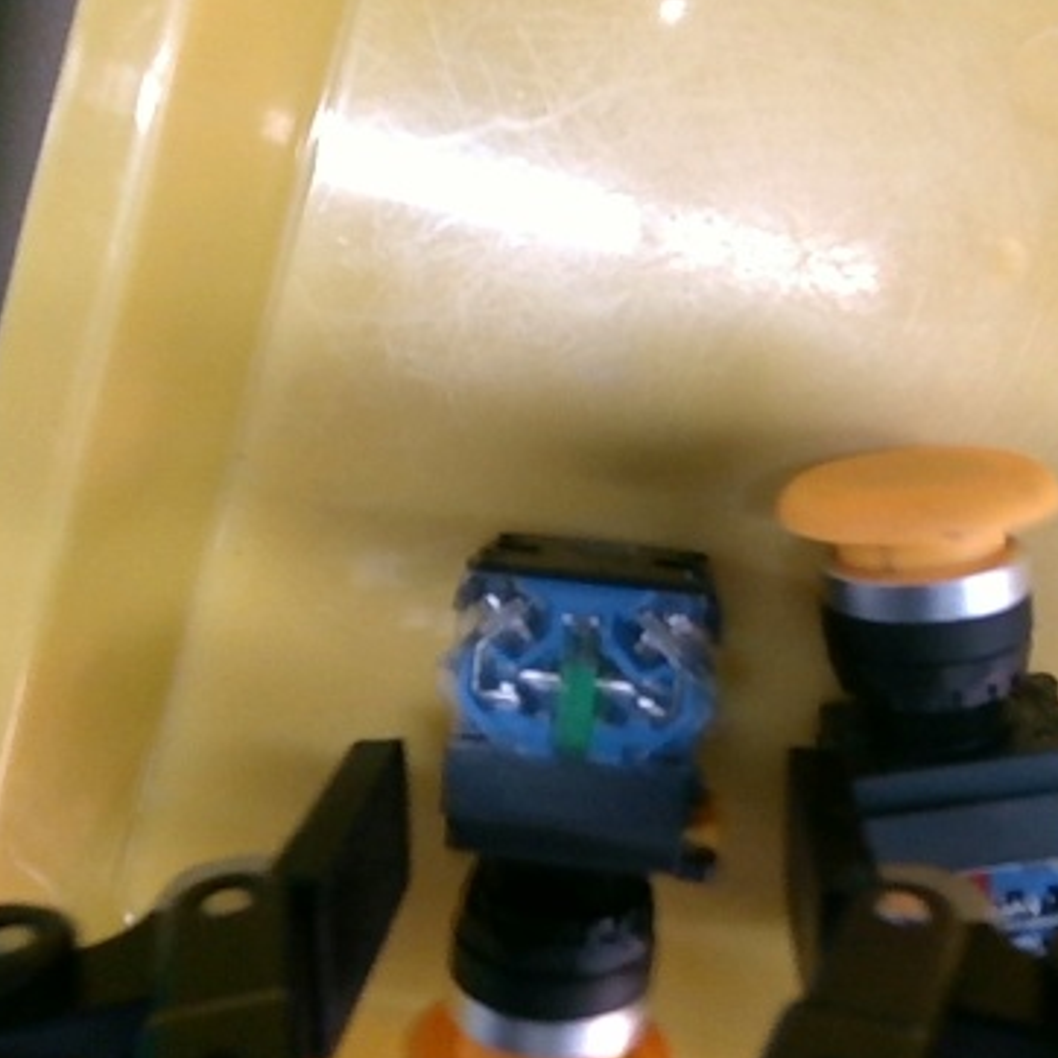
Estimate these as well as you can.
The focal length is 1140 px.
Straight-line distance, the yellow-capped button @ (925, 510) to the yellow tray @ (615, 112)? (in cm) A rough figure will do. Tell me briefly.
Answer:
Straight-line distance, the yellow-capped button @ (925, 510) to the yellow tray @ (615, 112): 7 cm.
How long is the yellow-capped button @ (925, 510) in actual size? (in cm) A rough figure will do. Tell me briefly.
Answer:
At full length, the yellow-capped button @ (925, 510) measures close to 4 cm.
